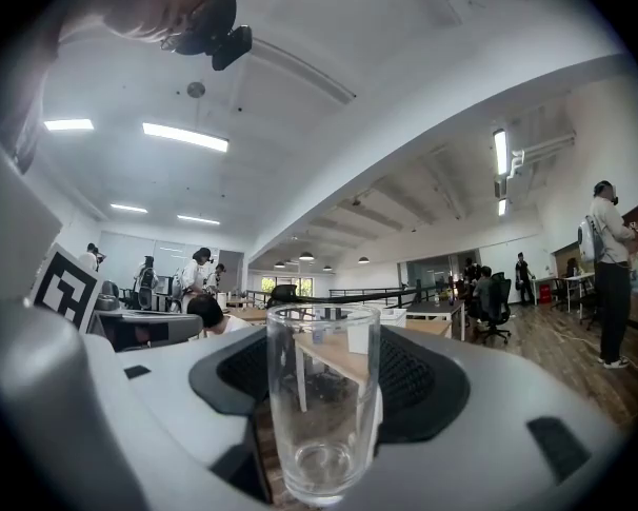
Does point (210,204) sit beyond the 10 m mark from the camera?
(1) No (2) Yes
1

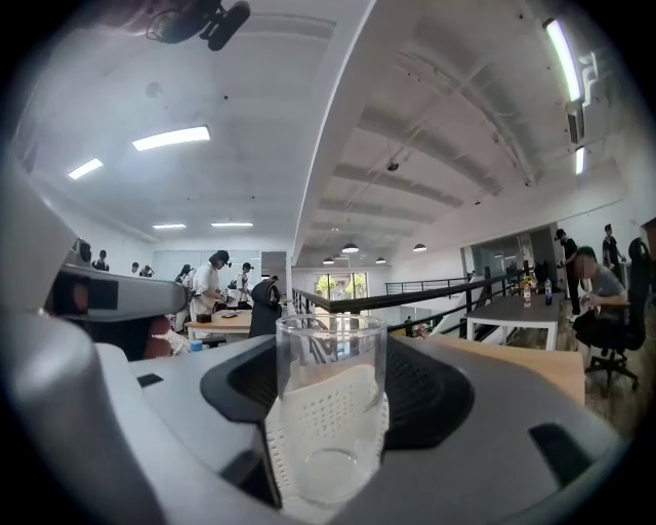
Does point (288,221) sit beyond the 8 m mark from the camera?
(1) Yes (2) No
2

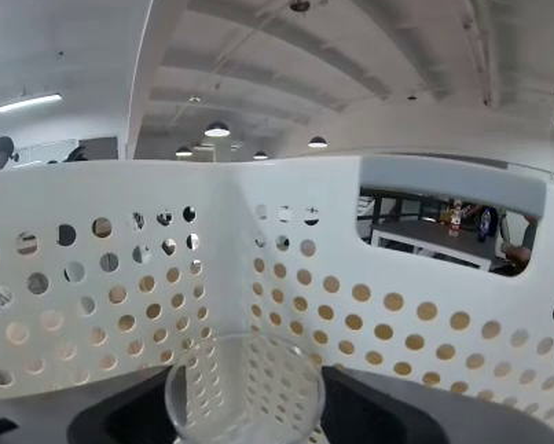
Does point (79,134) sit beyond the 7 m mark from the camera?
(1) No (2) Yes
1

